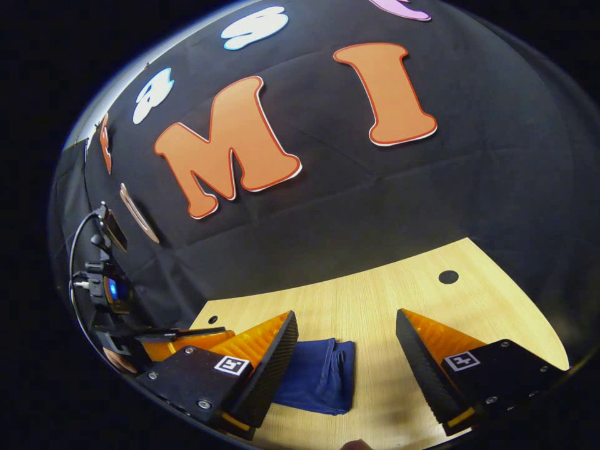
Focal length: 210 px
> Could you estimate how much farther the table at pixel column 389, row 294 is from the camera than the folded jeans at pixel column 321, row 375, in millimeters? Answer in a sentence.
Behind the folded jeans at pixel column 321, row 375, at a greater camera distance, sits the table at pixel column 389, row 294, by 166 mm.
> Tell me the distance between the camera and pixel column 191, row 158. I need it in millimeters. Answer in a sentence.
Along the camera's viewing axis, pixel column 191, row 158 is 424 mm out.
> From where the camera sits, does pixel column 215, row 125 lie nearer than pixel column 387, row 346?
No.
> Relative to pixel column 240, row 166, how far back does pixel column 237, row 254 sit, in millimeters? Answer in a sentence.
Pixel column 237, row 254 is farther from the camera than pixel column 240, row 166 by 170 mm.
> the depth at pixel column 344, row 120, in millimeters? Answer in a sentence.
From the lens, pixel column 344, row 120 is about 340 mm away.
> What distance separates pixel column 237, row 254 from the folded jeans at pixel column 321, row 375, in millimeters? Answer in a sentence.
Taking depth into account, pixel column 237, row 254 and the folded jeans at pixel column 321, row 375 are 442 mm apart.
